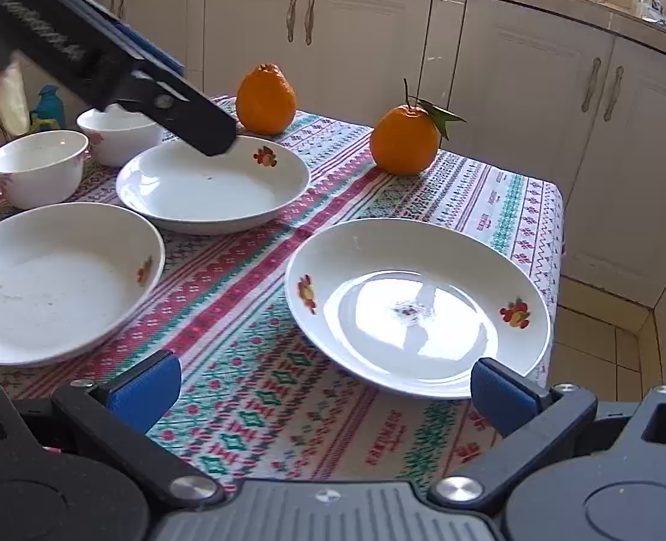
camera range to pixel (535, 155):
1037 mm
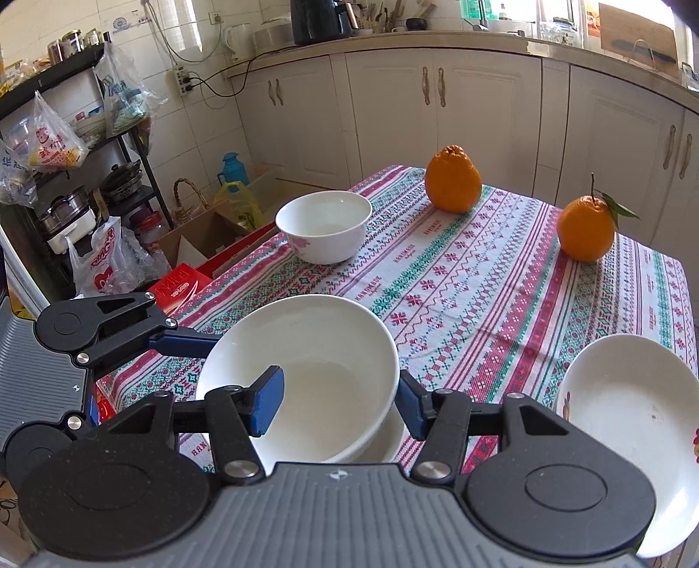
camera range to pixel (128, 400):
264 mm
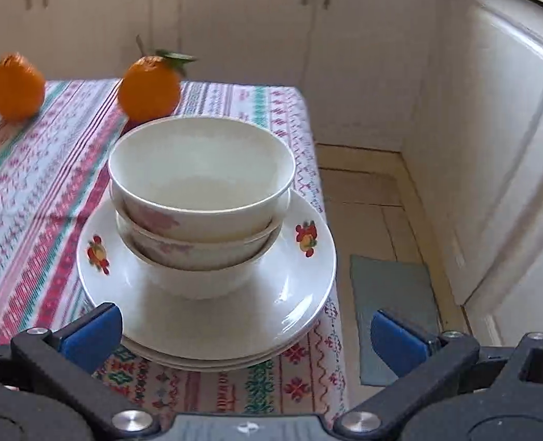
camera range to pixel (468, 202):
832 mm
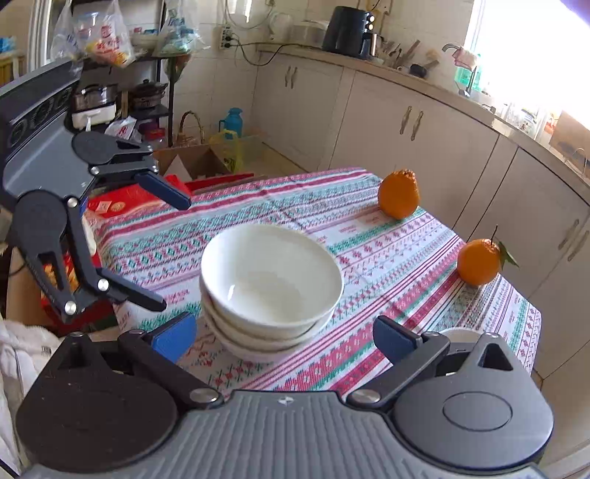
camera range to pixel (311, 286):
235 mm
